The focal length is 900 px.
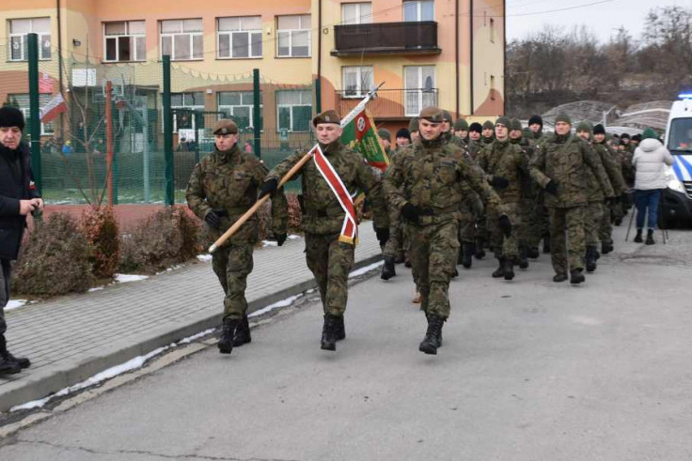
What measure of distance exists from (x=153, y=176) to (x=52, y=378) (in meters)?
8.24

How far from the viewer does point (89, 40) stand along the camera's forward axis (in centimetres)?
4017

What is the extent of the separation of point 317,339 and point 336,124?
195 cm

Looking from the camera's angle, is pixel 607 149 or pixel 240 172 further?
pixel 607 149

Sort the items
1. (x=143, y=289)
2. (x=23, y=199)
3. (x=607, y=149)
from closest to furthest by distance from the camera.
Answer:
(x=23, y=199), (x=143, y=289), (x=607, y=149)

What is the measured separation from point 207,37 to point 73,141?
27.6m

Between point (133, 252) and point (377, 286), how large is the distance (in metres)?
3.09

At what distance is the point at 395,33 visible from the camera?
36381mm

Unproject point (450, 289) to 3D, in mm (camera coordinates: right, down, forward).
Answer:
(1240, 701, 10633)

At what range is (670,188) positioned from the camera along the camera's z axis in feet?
54.5

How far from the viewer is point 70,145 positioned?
13061mm

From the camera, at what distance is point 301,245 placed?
48.2 feet

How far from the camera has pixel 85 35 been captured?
40.2 m

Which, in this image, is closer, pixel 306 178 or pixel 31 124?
pixel 306 178

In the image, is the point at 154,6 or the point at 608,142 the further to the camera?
the point at 154,6

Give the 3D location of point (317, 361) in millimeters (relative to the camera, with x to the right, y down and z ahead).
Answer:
(-227, 1049, 7221)

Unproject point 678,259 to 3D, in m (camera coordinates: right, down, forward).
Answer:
(4.82, 0.42, 12.88)

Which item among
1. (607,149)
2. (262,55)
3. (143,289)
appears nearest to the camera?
(143,289)

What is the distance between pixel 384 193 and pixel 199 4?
33.7 metres

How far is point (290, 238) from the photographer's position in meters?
15.4

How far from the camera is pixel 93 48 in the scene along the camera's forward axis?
133 feet

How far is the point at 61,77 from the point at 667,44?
155ft

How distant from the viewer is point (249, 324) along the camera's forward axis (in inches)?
351
